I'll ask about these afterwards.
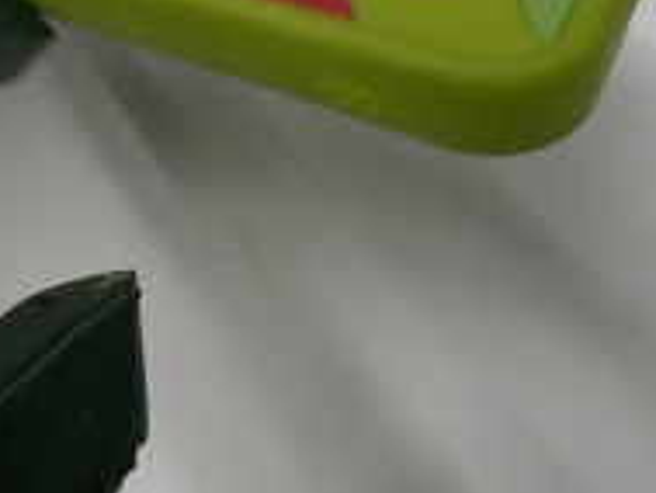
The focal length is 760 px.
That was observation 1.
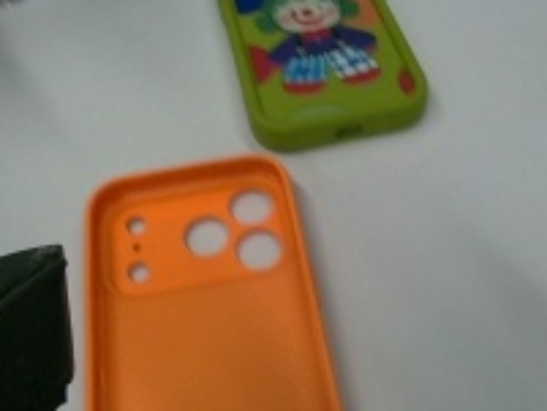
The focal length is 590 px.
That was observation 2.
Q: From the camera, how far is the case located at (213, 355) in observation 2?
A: Around 192 mm.
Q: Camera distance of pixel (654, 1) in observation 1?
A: Looks like 204 mm.
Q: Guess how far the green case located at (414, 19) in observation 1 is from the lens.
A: Close to 97 mm.
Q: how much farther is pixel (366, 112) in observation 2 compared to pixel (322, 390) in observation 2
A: Just about 54 mm.
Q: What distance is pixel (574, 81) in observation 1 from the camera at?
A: Roughly 90 mm.
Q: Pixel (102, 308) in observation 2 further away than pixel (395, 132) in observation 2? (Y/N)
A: N
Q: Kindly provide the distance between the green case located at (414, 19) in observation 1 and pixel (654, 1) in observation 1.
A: Around 140 mm.
